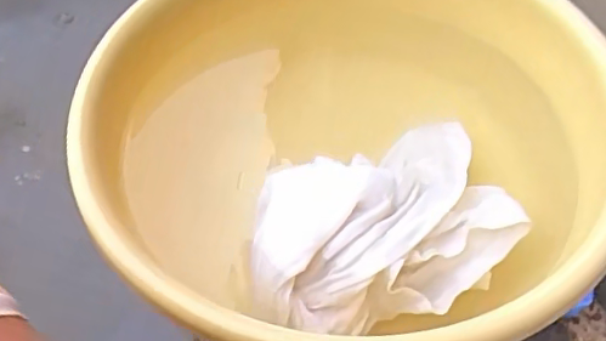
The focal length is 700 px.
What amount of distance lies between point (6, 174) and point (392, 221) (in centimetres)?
136.1

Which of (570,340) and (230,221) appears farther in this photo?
(570,340)

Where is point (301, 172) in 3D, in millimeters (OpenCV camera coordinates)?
(-1, 2, 508)

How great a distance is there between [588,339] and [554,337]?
0.047m

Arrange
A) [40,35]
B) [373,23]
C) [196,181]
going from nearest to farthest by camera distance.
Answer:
[196,181] < [373,23] < [40,35]

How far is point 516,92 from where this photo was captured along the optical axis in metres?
0.590

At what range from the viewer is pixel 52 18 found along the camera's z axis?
1863 millimetres

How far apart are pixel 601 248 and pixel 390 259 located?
130 millimetres

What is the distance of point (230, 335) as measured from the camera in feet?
1.249

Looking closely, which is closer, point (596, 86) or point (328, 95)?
point (596, 86)

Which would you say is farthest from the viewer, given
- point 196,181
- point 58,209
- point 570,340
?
point 58,209

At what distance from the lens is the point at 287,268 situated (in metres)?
0.455

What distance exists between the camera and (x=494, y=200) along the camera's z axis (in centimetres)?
50.5

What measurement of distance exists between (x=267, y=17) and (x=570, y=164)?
285mm

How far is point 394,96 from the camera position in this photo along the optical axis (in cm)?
65.3

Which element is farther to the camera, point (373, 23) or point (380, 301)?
point (373, 23)

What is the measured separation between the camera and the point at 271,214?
481mm

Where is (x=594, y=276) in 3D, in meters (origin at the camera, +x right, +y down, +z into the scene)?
(0.170, 0.061, 0.401)

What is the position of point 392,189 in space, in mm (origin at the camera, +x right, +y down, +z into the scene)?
(63, 14, 490)

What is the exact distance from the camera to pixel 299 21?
628 mm

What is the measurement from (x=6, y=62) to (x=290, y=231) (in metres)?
1.512

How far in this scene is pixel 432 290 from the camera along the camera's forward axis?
0.477 m
